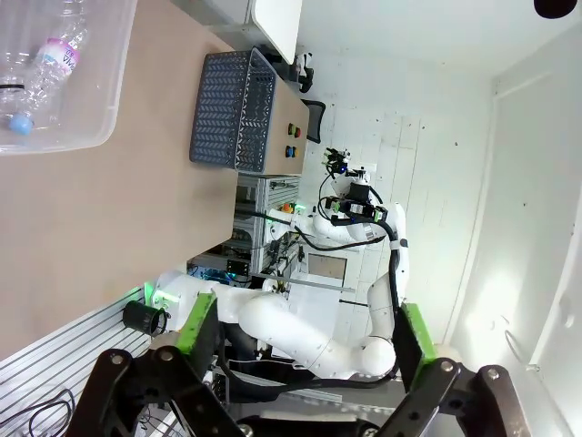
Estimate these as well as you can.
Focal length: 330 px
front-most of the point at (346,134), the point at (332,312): The point at (332,312)
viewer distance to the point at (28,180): 0.35 m
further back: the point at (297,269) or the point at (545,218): The point at (297,269)
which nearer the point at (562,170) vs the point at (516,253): The point at (562,170)
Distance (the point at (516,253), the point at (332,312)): 1.48 m
